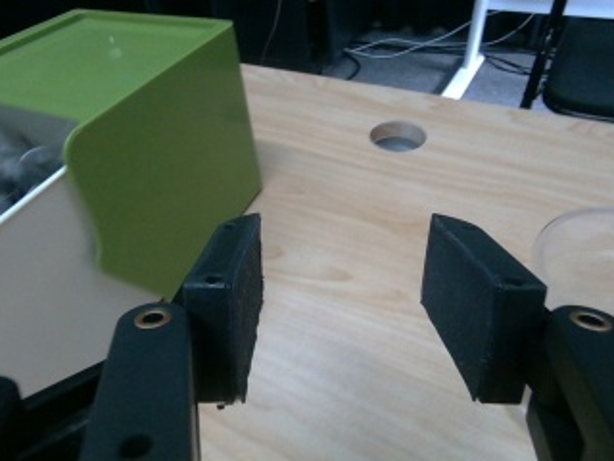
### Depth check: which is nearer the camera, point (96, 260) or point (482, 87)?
point (96, 260)

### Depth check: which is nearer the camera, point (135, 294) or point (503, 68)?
point (135, 294)

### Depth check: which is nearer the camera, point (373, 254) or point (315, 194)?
point (373, 254)

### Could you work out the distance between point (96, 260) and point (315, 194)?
17.2 cm

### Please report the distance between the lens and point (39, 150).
23.3 cm

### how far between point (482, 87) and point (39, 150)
168.2 cm

